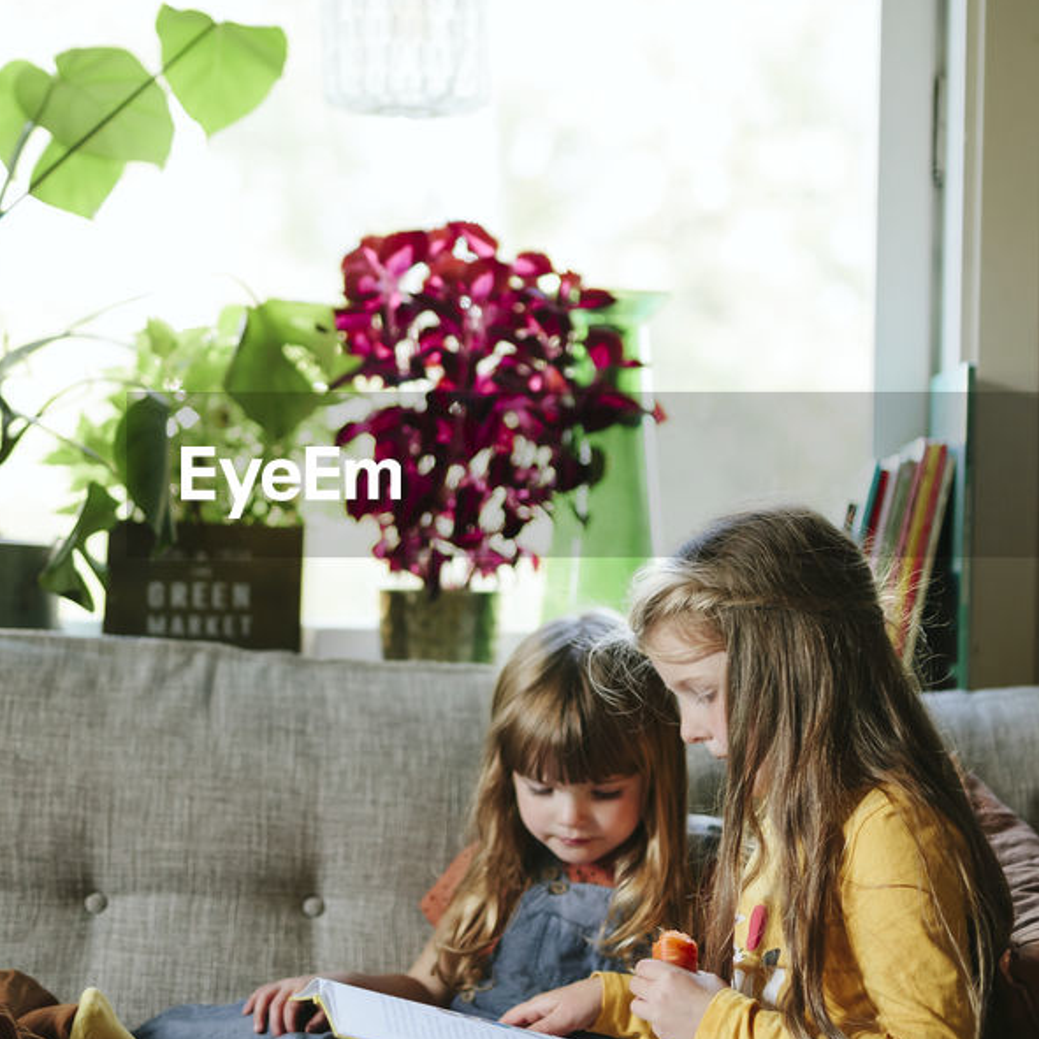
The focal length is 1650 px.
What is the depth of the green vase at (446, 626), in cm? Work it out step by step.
Opposite edges: (380, 623), (495, 627)
Physical size ≈ 14.5 cm
Apparent size = √((495 − 380)² + (627 − 623)²) = 115 px
Depth = focal length × physical size / apparent size = 1650 × 14.5 / 115 = 208.0 cm
